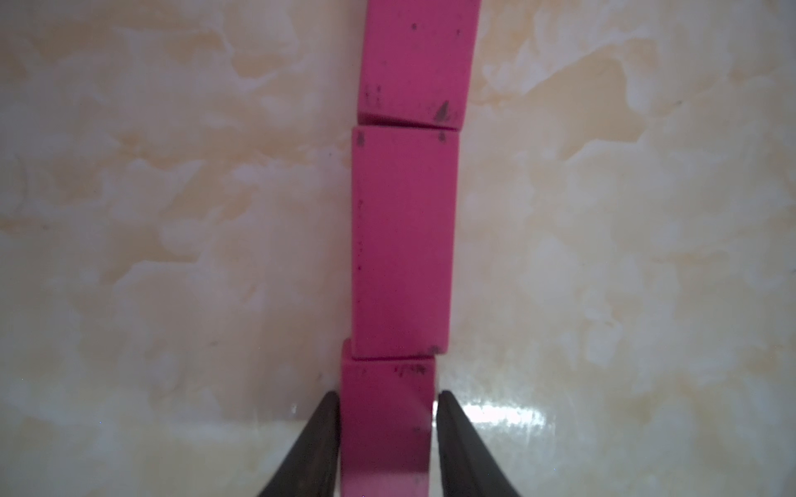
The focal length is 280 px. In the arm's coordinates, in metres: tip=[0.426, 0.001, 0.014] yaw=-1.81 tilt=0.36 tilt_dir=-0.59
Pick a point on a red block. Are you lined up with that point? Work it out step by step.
Red block: pixel (385, 389)
Spot straight below the gripper: (390, 404)
Error right in the image ≈ -0.004 m
Error up in the image ≈ 0.015 m
Image right, in the arm's axes = (cos(yaw), sin(yaw)) = (cos(-1.81), sin(-1.81)) = (-0.237, -0.972)
Image up, in the arm's axes = (-sin(yaw), cos(yaw)) = (0.972, -0.237)
Move = error right × image right + error up × image up = -0.004 × (-0.237, -0.972) + 0.015 × (0.972, -0.237) = (0.016, 0.000) m
New position = tip + move = (0.426, 0.001) + (0.016, 0.000) = (0.442, 0.001) m
Length of the move = √(0.016² + 0.000²) = 0.016 m
Lined up (within 0.02 m)? 0.016 < 0.02, so yes
